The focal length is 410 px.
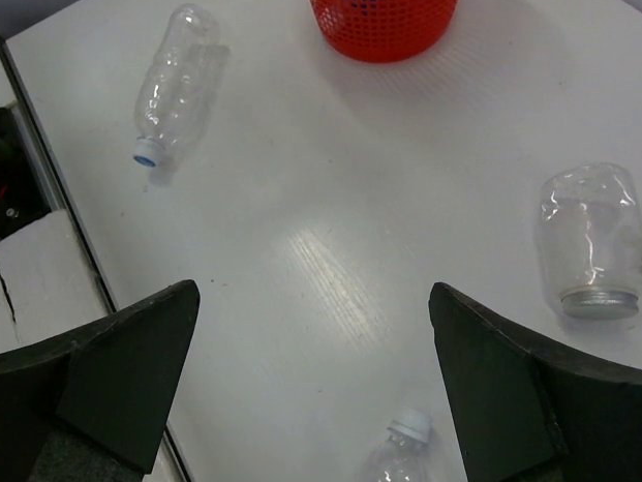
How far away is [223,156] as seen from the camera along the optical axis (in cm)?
48.7

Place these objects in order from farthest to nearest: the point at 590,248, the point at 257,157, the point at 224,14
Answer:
the point at 224,14 → the point at 257,157 → the point at 590,248

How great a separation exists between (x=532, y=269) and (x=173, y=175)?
41.0 centimetres

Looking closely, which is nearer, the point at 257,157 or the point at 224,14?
the point at 257,157

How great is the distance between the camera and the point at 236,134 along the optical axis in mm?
496

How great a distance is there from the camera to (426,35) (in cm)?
47.3

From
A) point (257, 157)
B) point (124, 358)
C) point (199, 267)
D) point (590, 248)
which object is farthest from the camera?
point (257, 157)

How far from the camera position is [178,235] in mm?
457

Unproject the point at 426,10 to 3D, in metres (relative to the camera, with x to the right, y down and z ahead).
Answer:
(0.115, -0.251, 0.436)

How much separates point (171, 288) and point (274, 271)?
0.290 metres

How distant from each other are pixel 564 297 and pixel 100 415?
0.370m

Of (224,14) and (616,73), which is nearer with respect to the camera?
(616,73)

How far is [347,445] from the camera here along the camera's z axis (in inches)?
13.96

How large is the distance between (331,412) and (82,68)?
57.6 centimetres

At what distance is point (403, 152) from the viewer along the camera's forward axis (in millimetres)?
454

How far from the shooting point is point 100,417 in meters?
0.090

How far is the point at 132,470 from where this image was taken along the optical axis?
10.4cm

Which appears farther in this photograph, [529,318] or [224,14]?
[224,14]

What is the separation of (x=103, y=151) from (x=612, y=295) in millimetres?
570

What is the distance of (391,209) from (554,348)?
351mm

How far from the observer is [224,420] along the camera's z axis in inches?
14.86

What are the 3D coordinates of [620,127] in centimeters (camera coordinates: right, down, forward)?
(32.3, -12.2, 42.7)

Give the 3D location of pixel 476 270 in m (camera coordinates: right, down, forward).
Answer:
(0.152, 0.029, 0.394)
